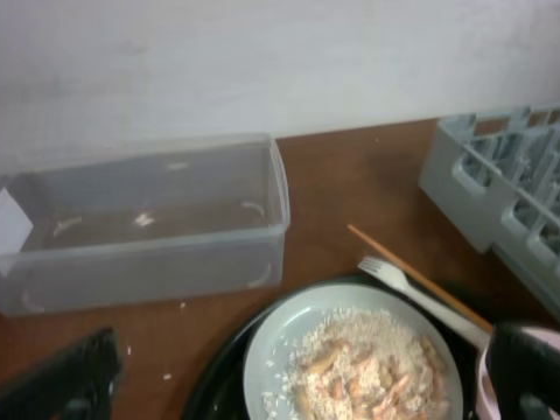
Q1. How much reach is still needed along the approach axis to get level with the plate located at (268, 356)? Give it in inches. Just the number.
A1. 7

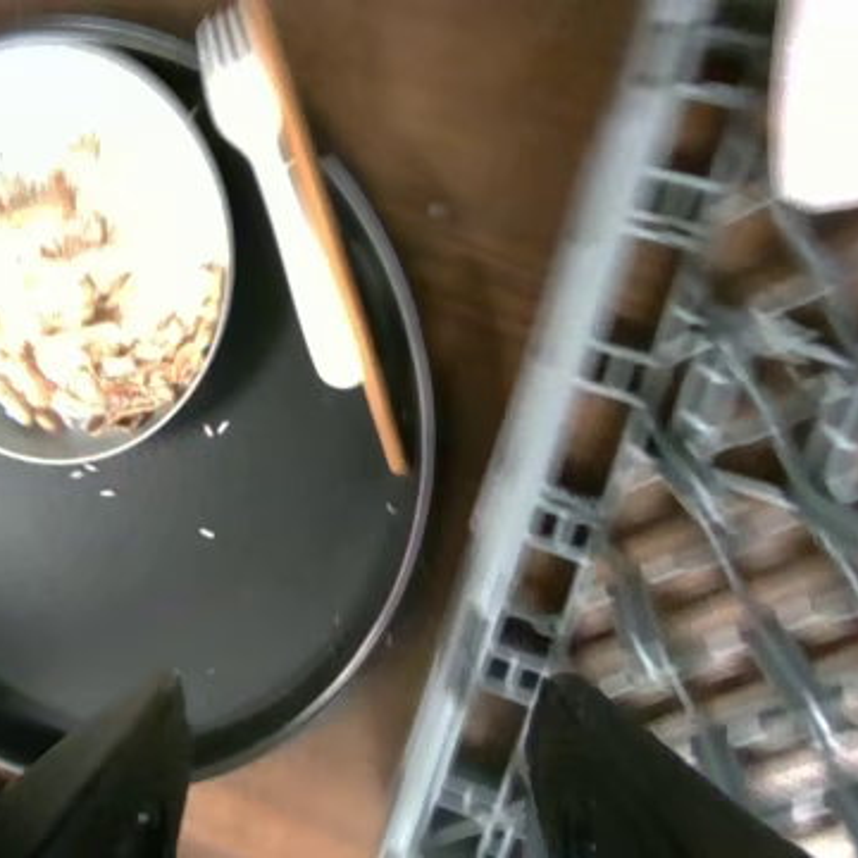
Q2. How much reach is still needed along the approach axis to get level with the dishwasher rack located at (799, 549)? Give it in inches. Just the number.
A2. 7

